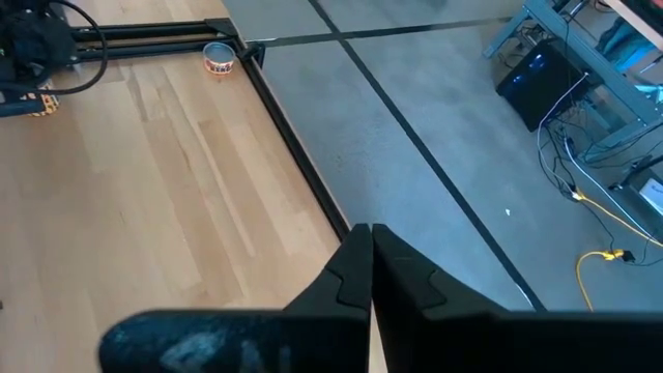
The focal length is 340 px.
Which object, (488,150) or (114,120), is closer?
(114,120)

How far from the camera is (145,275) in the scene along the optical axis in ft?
1.612

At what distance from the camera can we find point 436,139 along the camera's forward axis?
2.178m

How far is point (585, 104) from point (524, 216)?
3.748 feet

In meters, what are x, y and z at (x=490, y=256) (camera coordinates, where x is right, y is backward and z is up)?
(0.865, -1.830, -0.401)

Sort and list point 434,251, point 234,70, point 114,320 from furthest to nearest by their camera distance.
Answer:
point 434,251
point 234,70
point 114,320

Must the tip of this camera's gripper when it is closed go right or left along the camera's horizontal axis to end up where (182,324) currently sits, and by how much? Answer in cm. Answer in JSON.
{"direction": "left", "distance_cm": 2.6}

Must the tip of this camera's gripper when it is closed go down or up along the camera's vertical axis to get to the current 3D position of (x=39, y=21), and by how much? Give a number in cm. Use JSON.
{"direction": "up", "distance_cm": 23.4}

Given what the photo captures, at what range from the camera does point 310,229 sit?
61.4 cm

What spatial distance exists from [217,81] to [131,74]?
6.41 inches

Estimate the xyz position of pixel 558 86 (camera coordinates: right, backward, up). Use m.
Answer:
(1.598, -2.345, 0.682)

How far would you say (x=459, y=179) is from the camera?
6.741ft

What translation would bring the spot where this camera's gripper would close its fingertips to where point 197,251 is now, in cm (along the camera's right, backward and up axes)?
(-22.5, -42.2, -9.0)

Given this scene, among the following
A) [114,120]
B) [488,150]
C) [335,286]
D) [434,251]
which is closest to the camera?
[335,286]

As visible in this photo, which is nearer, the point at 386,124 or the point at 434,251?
the point at 434,251

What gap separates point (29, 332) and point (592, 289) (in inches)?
97.73

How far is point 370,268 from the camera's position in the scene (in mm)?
74

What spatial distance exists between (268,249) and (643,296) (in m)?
2.591

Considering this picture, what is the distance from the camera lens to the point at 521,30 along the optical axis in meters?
2.770

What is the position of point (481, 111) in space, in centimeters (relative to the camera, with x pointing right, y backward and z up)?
(111.3, -250.3, 53.7)

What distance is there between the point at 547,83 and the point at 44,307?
2898 mm

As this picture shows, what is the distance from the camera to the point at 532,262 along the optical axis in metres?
1.908

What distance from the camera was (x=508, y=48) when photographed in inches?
117.49

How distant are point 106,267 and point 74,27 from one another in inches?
19.30

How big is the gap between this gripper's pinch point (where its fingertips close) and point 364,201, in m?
1.638

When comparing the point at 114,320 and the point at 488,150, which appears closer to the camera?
the point at 114,320

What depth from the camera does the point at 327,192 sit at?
0.652 m
